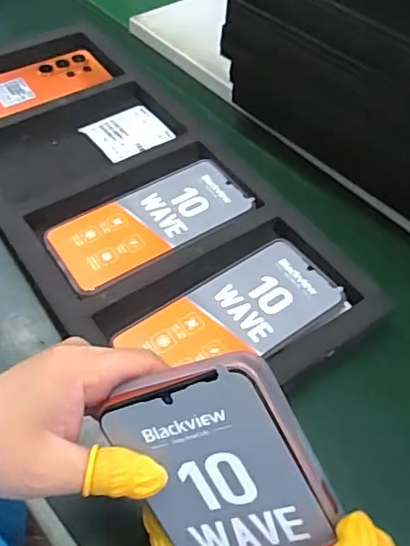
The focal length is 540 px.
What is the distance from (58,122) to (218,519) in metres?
0.431

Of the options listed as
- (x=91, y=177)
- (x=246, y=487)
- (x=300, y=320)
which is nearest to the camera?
(x=246, y=487)

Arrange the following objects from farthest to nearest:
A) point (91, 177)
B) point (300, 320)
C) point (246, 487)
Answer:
point (91, 177) > point (300, 320) > point (246, 487)

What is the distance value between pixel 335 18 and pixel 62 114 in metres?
0.282

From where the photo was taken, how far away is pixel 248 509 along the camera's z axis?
9.12 inches

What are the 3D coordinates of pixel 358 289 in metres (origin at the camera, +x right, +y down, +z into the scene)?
(0.117, 0.013, 0.420)

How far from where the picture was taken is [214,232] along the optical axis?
1.469ft

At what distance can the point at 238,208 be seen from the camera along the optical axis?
0.471 meters

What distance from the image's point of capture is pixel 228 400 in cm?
21.5

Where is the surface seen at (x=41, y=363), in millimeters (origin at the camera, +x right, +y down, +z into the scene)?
(-74, 41, 242)

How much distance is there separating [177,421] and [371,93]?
1.047ft

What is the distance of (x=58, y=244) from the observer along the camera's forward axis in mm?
443

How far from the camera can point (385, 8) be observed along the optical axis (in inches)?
14.60

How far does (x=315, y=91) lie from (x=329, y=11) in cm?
7.9

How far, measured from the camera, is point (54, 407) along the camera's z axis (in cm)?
23.0

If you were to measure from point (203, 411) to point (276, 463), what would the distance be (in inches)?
1.40

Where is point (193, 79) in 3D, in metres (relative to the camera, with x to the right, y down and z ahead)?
(-0.014, -0.227, 0.626)

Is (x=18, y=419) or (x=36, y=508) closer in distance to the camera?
(x=18, y=419)

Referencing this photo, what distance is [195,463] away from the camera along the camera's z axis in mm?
231

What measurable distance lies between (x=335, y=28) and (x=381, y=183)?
14.4 centimetres

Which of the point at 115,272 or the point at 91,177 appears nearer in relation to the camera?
the point at 115,272

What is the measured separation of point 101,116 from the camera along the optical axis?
1.825 ft

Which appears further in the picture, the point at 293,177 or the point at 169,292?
the point at 293,177
